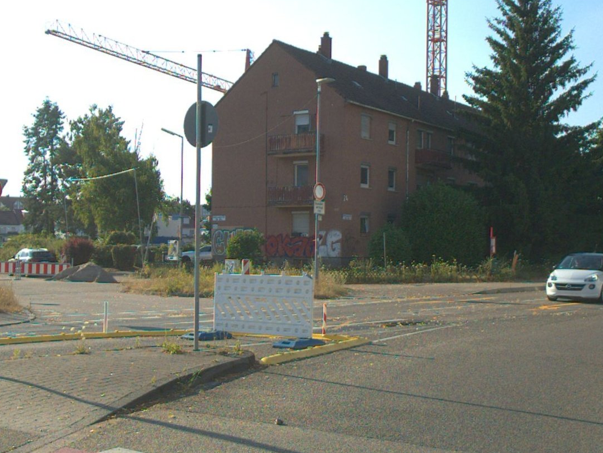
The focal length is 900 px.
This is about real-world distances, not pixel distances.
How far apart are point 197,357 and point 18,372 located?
7.66ft

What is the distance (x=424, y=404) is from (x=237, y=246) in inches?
1559

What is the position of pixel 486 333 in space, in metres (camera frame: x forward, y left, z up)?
(16.69, -3.41, -1.89)

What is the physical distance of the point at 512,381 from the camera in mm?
10535

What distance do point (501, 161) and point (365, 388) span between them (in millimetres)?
47452

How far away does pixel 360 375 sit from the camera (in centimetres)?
1074

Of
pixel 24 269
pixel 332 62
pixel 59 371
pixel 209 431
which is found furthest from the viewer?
pixel 332 62

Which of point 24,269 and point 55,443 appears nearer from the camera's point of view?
point 55,443

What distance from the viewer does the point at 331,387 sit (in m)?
9.75

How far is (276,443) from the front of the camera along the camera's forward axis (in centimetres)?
706

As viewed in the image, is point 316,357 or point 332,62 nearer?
point 316,357

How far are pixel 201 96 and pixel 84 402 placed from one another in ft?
15.8

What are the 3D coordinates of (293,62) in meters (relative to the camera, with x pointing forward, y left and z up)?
(52.70, 0.46, 9.16)

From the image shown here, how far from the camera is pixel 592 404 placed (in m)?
9.08

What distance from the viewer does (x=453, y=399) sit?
921 centimetres

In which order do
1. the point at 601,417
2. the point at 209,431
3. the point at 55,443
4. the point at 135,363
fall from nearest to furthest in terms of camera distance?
1. the point at 55,443
2. the point at 209,431
3. the point at 601,417
4. the point at 135,363

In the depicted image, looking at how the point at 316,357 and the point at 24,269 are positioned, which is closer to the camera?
the point at 316,357

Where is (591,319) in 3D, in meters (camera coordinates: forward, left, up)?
(21.14, -6.75, -2.05)

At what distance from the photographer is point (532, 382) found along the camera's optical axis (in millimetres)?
10586

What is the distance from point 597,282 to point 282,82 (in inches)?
1142

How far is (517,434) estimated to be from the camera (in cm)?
748

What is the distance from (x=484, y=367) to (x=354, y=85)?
4525 cm

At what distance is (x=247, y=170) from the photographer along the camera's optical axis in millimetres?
54244
